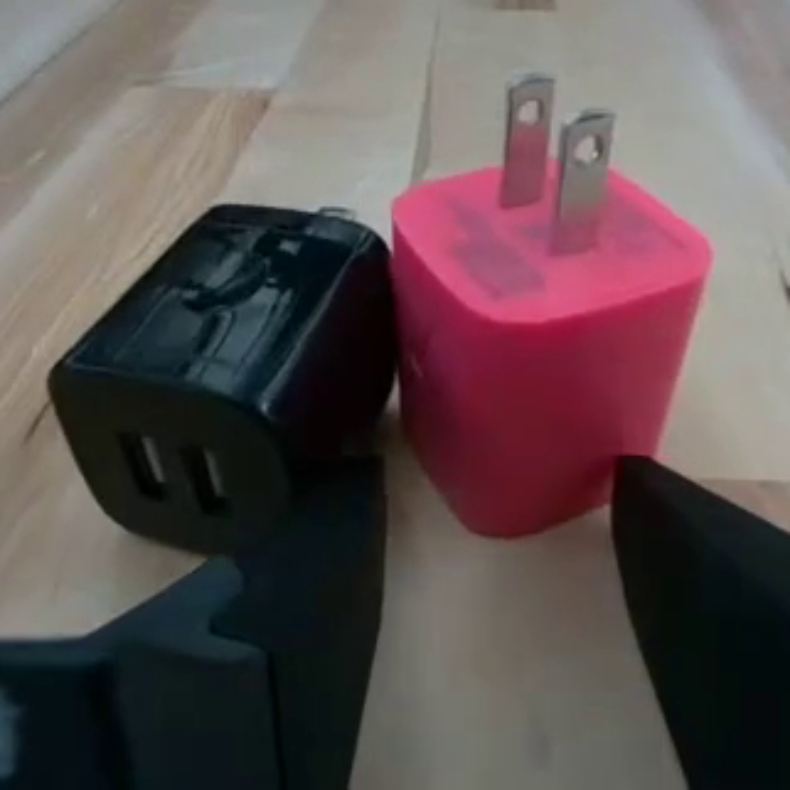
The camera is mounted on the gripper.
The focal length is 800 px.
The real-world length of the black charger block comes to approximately 2 inches.
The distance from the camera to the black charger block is 3 inches.
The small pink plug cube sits 3 inches from the camera.
